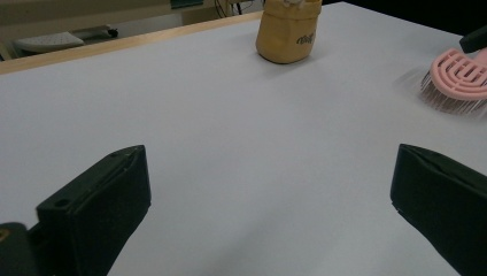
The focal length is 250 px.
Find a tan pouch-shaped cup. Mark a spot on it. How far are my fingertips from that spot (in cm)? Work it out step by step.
Where the fingertips would meet: pixel (264, 154), depth ≈ 11.4 cm
Tan pouch-shaped cup: pixel (286, 35), depth ≈ 31.9 cm
Ahead = object depth - fingertip depth = 31.9 - 11.4 = 20.5 cm
Right of the fingertips ≈ 4.5 cm
Down from the fingertips ≈ -14.0 cm
Straight-line distance = √(ahead² + right² + down²) = √(20.5² + 4.5² + (-14.0)²) = 25.2 cm
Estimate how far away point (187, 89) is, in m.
0.29
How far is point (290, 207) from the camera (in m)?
0.18
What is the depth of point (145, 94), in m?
0.28
